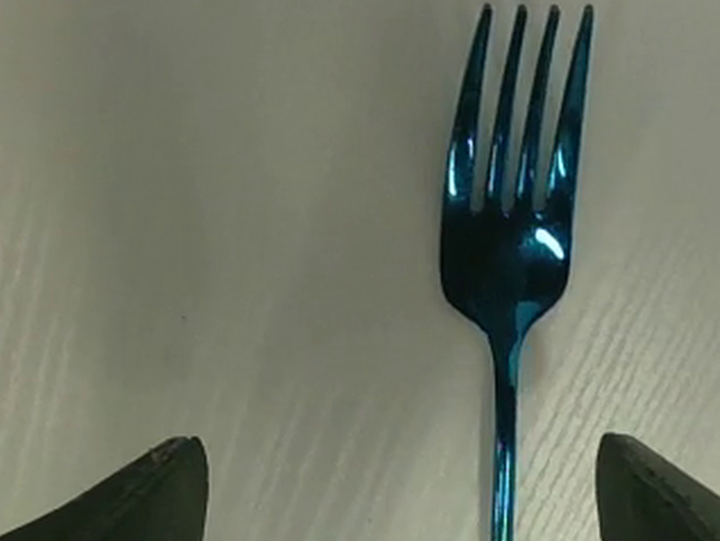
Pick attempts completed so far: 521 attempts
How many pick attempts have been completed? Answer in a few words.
521 attempts
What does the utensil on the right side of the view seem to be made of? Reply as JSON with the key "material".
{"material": "metal"}
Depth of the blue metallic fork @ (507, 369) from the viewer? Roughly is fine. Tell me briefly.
Estimated at 164 millimeters.
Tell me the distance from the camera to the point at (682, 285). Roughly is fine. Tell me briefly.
Maybe 162 millimeters.
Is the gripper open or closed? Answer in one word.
Open
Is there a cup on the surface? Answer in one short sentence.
No, there is no cup in view.
